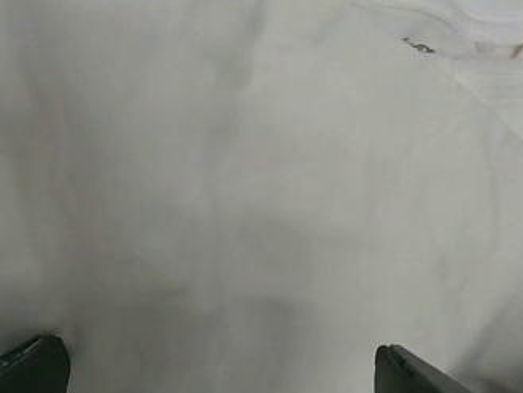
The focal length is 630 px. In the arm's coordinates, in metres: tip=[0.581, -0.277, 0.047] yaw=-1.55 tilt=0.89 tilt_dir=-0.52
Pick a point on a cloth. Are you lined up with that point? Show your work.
Cloth: pixel (239, 142)
Going straight down, the gripper lands at: (186, 341)
Gap right in the image ≈ 0.015 m
Gap up in the image ≈ 0.051 m
Image right, in the arm's axes = (cos(yaw), sin(yaw)) = (cos(-1.55), sin(-1.55)) = (0.021, -1.000)
Image up, in the arm's axes = (-sin(yaw), cos(yaw)) = (1.000, 0.021)
Move = gap right × image right + gap up × image up = 0.015 × (0.021, -1.000) + 0.051 × (1.000, 0.021) = (0.051, -0.014) m
Goal = tip + move = (0.581, -0.277) + (0.051, -0.014) = (0.632, -0.291) m
Distance to move = √(0.051² + (-0.014)²) = 0.053 m
Lined up (within 0.02 m)? 0.053 ≥ 0.02, so no
